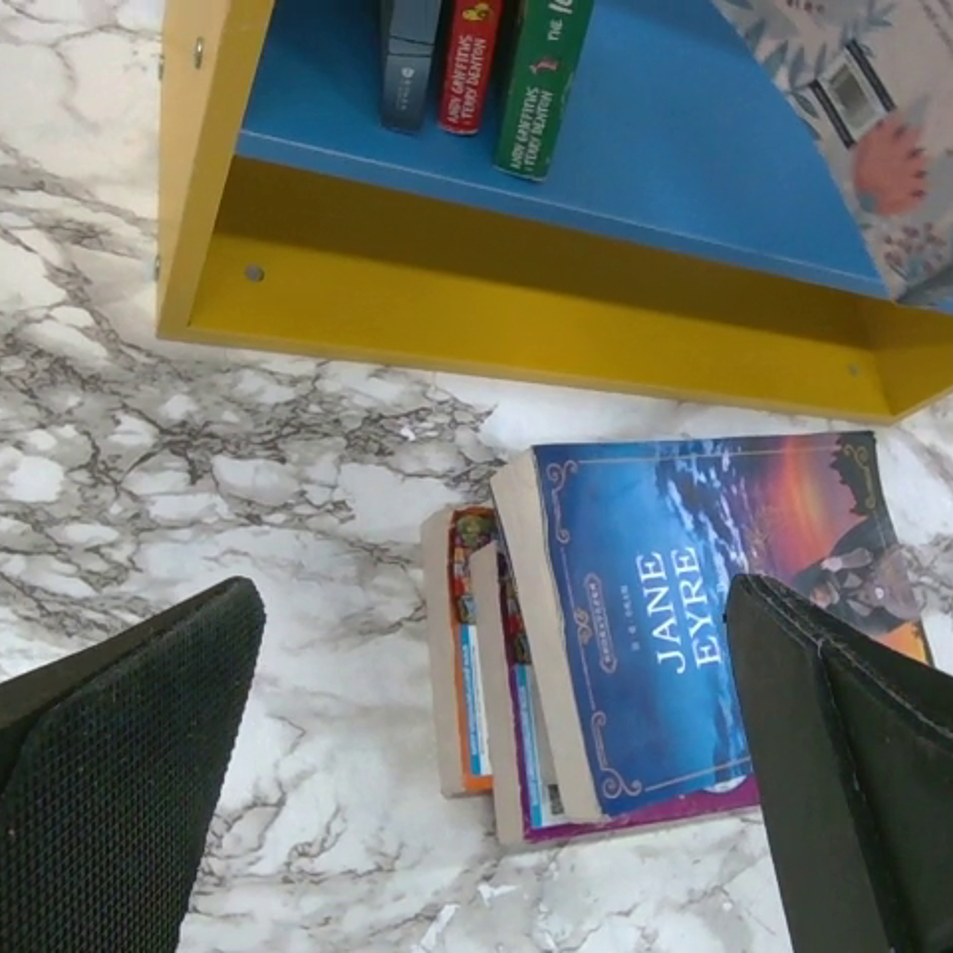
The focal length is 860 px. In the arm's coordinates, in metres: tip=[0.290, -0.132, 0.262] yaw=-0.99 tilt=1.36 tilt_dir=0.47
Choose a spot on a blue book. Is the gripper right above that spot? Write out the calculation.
Blue book: pixel (640, 521)
Where the gripper would land: (232, 775)
Gap right in the picture ≈ 0.135 m
Gap up in the picture ≈ 0.098 m
Picture right, in the arm's axes = (cos(yaw), sin(yaw)) = (cos(-0.99), sin(-0.99)) = (0.549, -0.836)
Picture up, in the arm's axes = (-sin(yaw), cos(yaw)) = (0.836, 0.549)
Move = gap right × picture right + gap up × picture up = 0.135 × (0.549, -0.836) + 0.098 × (0.836, 0.549) = (0.156, -0.059) m
Target = tip + move = (0.290, -0.132) + (0.156, -0.059) = (0.446, -0.191) m
Distance to move = √(0.156² + (-0.059)²) = 0.167 m
Lined up (within 0.02 m)? 0.167 ≥ 0.02, so no
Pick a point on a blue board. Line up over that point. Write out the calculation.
Blue board: pixel (685, 173)
Where the gripper would land: (232, 775)
Gap right in the picture ≈ 0.142 m
Gap up in the picture ≈ 0.261 m
Picture right, in the arm's axes = (cos(yaw), sin(yaw)) = (cos(-0.99), sin(-0.99)) = (0.549, -0.836)
Picture up, in the arm's axes = (-sin(yaw), cos(yaw)) = (0.836, 0.549)
Move = gap right × picture right + gap up × picture up = 0.142 × (0.549, -0.836) + 0.261 × (0.836, 0.549) = (0.296, 0.025) m
Target = tip + move = (0.290, -0.132) + (0.296, 0.025) = (0.586, -0.107) m
Distance to move = √(0.296² + 0.025²) = 0.297 m
Already lined up (within 0.02 m)? 0.297 ≥ 0.02, so no
